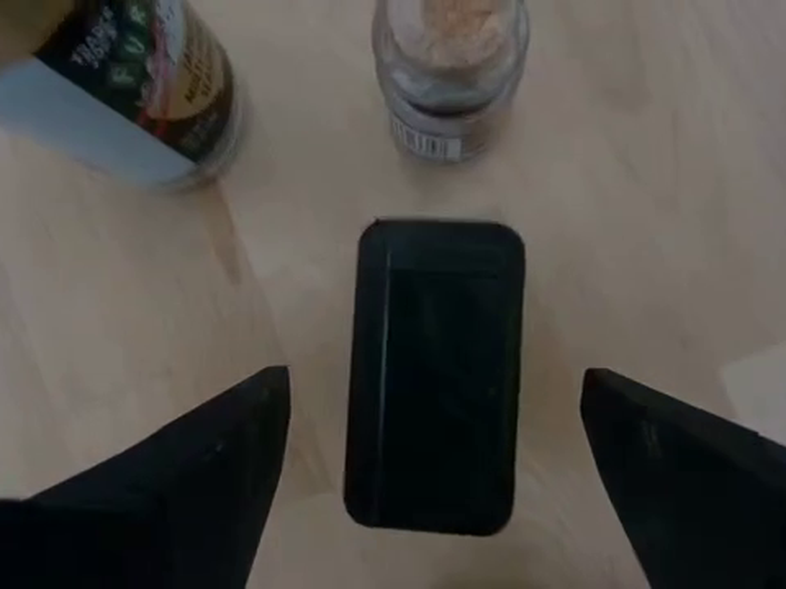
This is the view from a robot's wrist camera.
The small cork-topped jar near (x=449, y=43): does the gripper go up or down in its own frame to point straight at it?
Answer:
up
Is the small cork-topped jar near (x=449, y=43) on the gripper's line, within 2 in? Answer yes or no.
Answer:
No
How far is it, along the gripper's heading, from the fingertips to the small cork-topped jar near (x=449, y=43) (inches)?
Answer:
1.6
